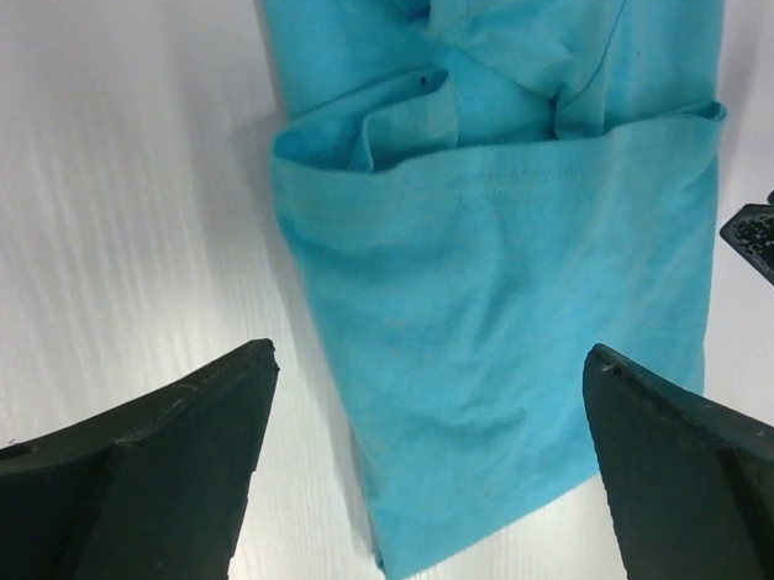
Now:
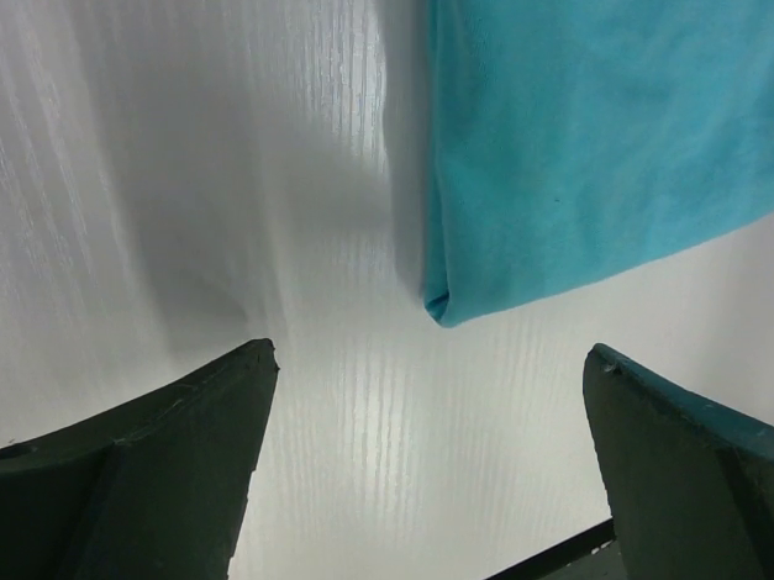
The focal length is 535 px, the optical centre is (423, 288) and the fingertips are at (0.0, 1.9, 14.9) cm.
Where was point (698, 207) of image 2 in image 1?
[560, 473]
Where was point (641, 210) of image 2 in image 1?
[515, 488]
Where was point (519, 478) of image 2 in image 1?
out of view
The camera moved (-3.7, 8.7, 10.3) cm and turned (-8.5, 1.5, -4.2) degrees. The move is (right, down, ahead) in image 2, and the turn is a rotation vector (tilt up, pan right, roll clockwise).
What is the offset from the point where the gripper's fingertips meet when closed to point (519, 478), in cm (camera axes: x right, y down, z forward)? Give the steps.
In image 1: out of view, so can't triangulate
Estimated depth ~ 26.2 cm
Right of the camera = (x - centre x) * depth / focal length = (519 - 423) * 26.2 / 535 = 4.7 cm
Down from the camera = (y - centre y) * depth / focal length = (478 - 288) * 26.2 / 535 = 9.3 cm
Offset = (right, down, depth) - fingertips = (4.7, 9.3, 26.2) - (0.0, 1.9, 14.9) = (4.7, 7.4, 11.3) cm
Would the fingertips close on that exact spot? no
